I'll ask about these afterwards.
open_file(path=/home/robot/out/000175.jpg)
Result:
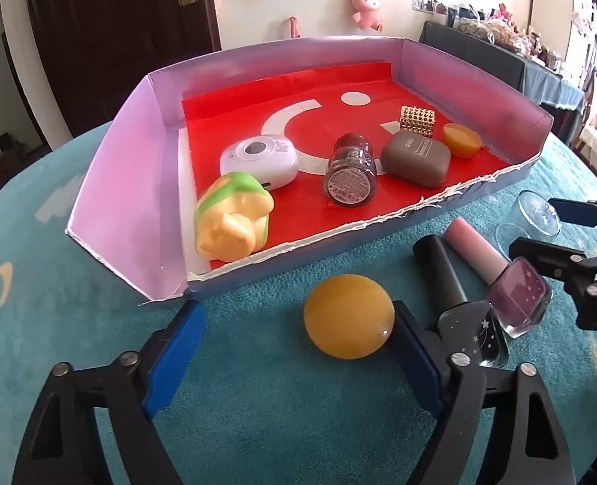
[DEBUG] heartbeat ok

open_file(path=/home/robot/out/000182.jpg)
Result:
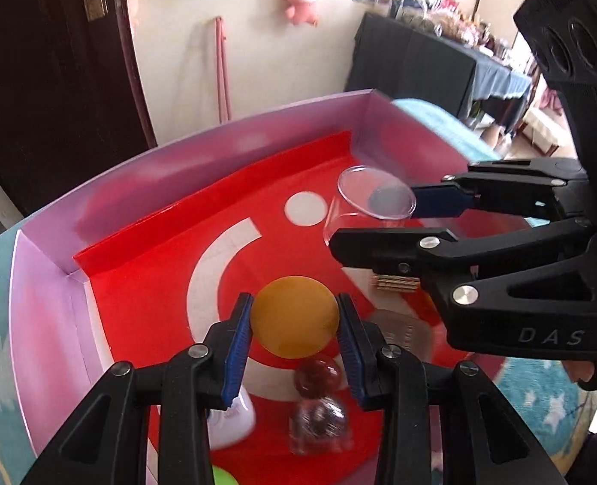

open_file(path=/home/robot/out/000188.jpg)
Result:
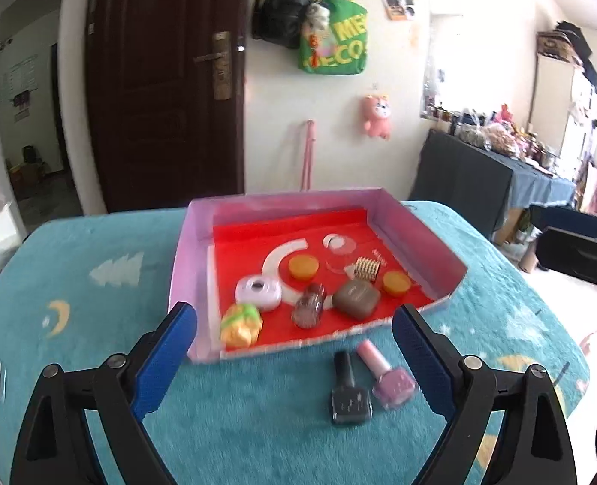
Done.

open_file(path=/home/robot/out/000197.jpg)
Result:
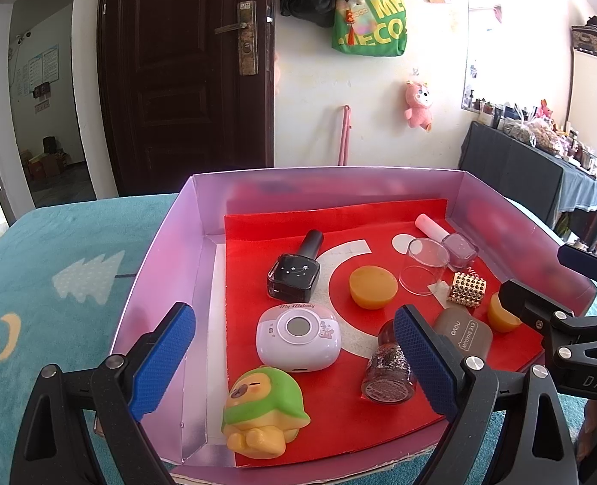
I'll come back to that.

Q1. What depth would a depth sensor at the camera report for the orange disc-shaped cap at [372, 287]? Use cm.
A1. 18.5

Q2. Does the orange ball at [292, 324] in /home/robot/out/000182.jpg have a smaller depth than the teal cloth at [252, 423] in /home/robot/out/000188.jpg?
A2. yes

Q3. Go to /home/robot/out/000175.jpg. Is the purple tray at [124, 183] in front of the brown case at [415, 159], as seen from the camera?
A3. yes

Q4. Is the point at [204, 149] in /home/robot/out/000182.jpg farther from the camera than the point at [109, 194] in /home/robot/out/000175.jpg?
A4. yes

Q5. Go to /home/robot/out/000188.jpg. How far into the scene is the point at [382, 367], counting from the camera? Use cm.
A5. 21.8

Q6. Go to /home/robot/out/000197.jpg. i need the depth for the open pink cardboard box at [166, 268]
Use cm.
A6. 15.0

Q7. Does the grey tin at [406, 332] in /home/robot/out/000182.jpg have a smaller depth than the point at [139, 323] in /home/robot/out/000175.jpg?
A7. no

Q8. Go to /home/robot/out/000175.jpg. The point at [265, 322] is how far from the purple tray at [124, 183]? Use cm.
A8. 10.5

